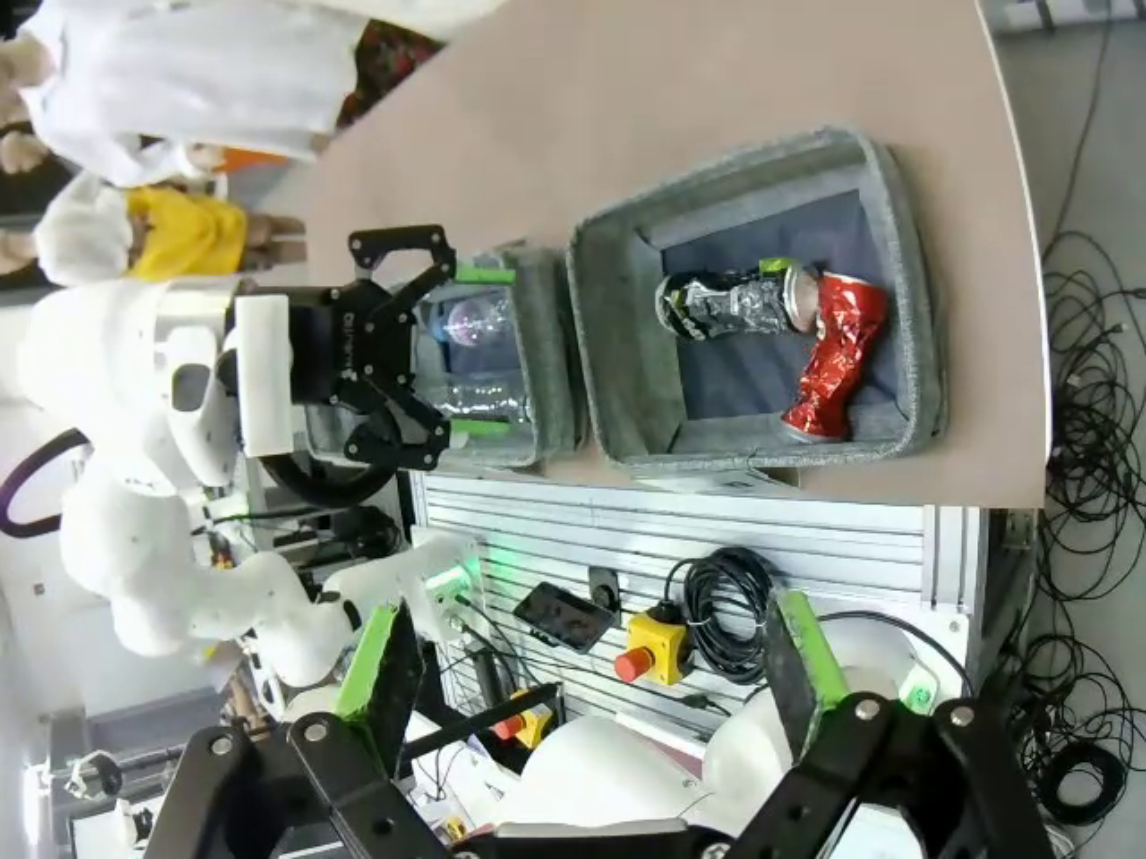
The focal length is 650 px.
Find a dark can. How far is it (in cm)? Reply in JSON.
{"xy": [770, 299], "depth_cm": 45.9}
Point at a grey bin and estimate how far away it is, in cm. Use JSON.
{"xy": [658, 416], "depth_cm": 60.1}
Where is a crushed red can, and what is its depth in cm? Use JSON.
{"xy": [853, 305], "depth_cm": 41.3}
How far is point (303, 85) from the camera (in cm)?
110.1
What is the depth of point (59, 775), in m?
3.125
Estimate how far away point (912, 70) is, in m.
0.384
